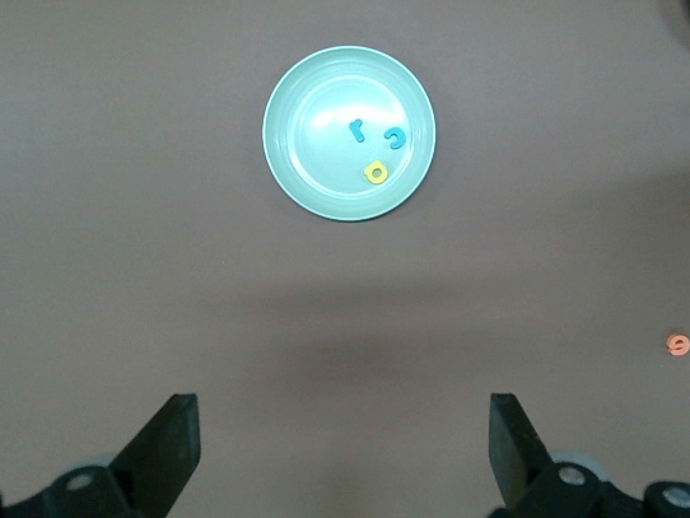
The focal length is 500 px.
- 10 centimetres wide hole, the green plate near (349, 124) pass or not
True or false?
- False
